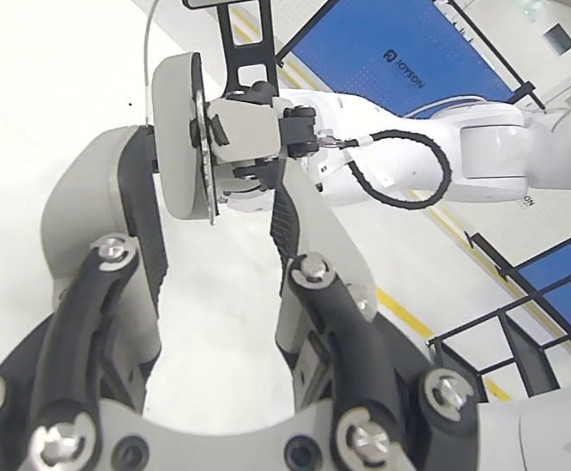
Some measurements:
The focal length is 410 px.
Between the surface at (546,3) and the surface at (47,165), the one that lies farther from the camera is the surface at (546,3).
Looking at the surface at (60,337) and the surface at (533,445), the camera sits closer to the surface at (60,337).
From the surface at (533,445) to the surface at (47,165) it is 46.7 centimetres.
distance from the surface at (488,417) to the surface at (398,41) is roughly 309.6 centimetres
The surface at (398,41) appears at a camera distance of 298.7 centimetres.
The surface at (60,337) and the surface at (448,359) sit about 263.6 centimetres from each other.
